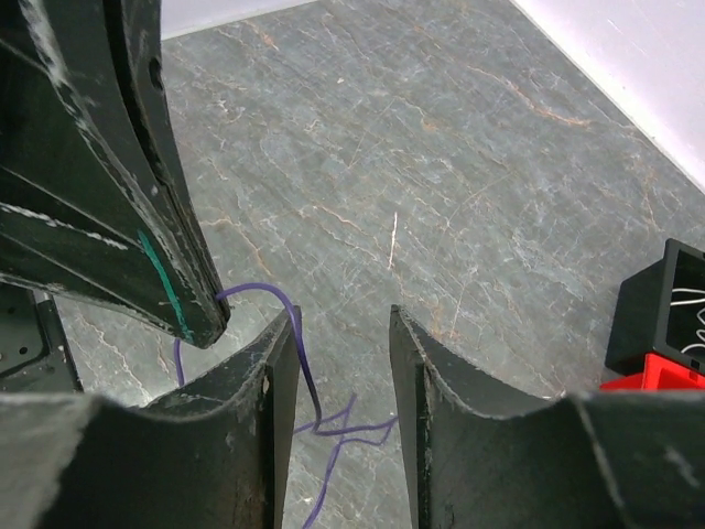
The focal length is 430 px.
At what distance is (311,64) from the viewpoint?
546 millimetres

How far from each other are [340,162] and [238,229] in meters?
0.139

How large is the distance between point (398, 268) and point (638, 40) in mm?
454

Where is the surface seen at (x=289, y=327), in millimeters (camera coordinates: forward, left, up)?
(124, 18, -18)

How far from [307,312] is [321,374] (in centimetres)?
5.9

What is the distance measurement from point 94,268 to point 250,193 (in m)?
0.339

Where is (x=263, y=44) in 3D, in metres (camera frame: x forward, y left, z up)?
(0.552, 0.112, 0.285)

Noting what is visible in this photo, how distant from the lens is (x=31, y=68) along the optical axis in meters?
0.093

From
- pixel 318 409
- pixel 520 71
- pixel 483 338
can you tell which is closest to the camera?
pixel 318 409

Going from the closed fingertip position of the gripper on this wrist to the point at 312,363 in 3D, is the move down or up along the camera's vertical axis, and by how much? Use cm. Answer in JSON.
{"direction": "down", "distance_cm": 6.9}

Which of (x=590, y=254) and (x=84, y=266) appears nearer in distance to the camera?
(x=84, y=266)

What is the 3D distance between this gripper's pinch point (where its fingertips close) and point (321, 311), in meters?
0.260

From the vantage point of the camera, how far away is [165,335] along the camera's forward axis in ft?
1.253

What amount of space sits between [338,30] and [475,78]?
0.642 ft

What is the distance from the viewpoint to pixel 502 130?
534mm

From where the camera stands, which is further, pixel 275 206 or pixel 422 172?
pixel 422 172

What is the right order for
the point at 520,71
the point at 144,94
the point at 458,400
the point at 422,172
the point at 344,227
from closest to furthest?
1. the point at 458,400
2. the point at 144,94
3. the point at 344,227
4. the point at 422,172
5. the point at 520,71

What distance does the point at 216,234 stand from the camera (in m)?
0.429

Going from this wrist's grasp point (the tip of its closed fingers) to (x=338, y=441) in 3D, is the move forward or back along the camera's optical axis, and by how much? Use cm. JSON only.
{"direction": "forward", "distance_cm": 21.1}

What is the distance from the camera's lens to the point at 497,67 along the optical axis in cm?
58.5

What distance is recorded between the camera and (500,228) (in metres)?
0.471

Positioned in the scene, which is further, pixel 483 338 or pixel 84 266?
pixel 483 338

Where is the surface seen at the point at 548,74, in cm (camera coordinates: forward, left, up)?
(59.1, -27.3, 26.4)

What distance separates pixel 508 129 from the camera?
53.7cm

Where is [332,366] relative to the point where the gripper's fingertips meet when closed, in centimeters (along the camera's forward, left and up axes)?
(23.7, 1.4, -7.2)

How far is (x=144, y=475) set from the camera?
4.2 centimetres

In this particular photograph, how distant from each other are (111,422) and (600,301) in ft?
1.633
